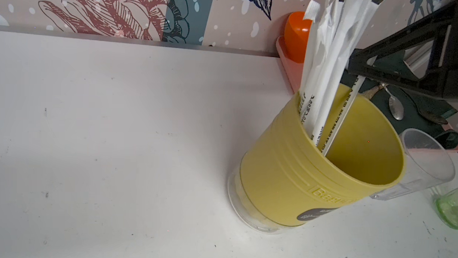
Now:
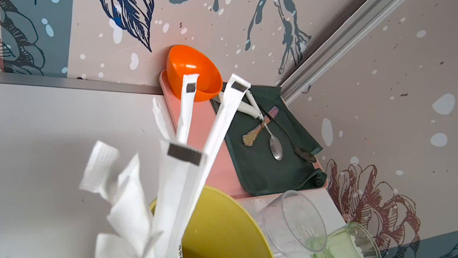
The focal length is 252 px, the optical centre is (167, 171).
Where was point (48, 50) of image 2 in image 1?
[192, 23]
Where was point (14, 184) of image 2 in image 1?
[177, 109]
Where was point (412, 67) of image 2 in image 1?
out of view
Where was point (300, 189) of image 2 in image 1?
[424, 148]
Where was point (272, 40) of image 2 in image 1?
[397, 0]
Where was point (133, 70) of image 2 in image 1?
[253, 37]
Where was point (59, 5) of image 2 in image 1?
out of view
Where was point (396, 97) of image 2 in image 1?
out of view
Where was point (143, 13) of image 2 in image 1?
out of view
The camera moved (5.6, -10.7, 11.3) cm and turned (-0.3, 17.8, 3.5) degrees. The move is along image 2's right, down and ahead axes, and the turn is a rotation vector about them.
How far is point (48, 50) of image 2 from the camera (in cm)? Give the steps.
Same point in image 1: (192, 23)
Lens distortion: small, but non-square pixels can throw off triangulation
Depth by eye ≈ 37.6 cm
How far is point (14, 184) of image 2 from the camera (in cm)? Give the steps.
Same point in image 1: (177, 109)
Lens distortion: small
Corrected for the turn = (177, 109) rotated by (0.3, -17.8, -3.5) degrees = (93, 107)
Shift in x = 93 − 14 = 79 px
Pixels from centre = 93 − 167 = -74 px
Depth = (focal length × move right − pixels from centre × move ahead) / shift = (252 × 5.6 − (-74) × 11.3) / 79 = (1411.2 − (-836.2)) / 79 = 2247.4 / 79 = 28.4 cm
